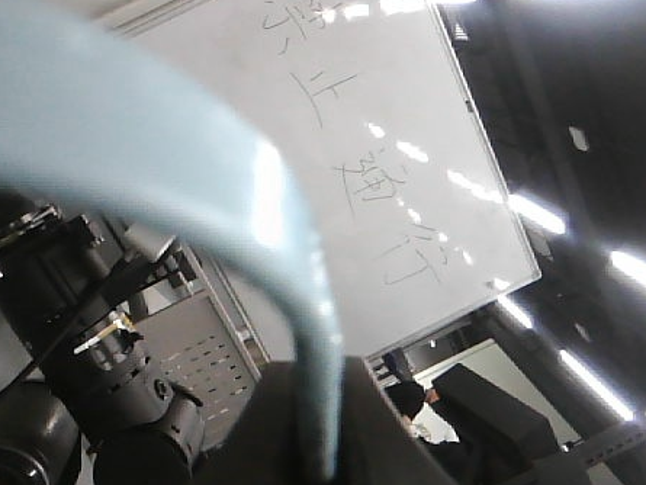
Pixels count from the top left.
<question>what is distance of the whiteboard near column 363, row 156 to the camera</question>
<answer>2.051 metres</answer>
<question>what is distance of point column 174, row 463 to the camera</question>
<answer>0.420 metres</answer>
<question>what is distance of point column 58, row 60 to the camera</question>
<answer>0.067 metres</answer>
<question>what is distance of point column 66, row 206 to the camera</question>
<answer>0.447 metres</answer>
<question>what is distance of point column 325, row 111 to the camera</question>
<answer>2.003 metres</answer>
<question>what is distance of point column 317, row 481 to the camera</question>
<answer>0.102 metres</answer>
